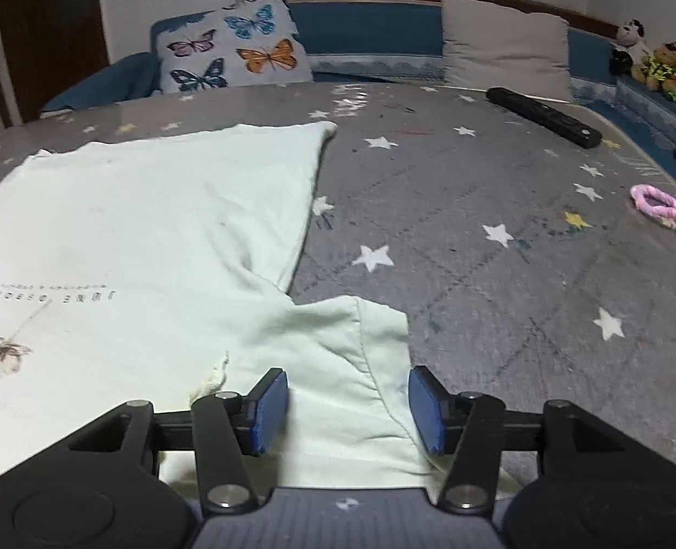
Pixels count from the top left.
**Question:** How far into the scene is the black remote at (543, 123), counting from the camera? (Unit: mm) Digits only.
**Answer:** 420

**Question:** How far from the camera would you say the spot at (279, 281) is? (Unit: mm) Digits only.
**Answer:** 222

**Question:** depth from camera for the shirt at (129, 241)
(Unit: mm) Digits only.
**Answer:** 258

